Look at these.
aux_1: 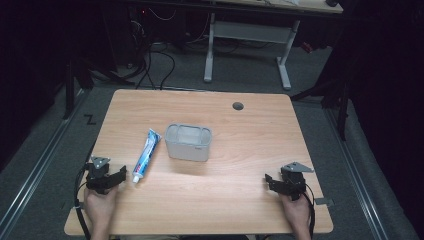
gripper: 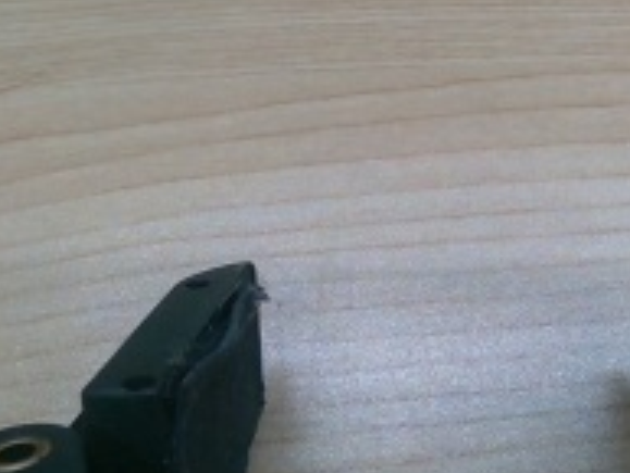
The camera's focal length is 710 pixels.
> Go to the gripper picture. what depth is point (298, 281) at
11.8 cm.
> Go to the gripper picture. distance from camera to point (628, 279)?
11.2 cm.
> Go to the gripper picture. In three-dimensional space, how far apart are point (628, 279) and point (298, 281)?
5.5 cm.
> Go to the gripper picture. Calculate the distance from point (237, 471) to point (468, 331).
4.6 cm.
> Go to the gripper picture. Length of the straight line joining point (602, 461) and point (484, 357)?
2.3 cm.
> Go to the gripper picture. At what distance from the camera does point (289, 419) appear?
10.5 cm.
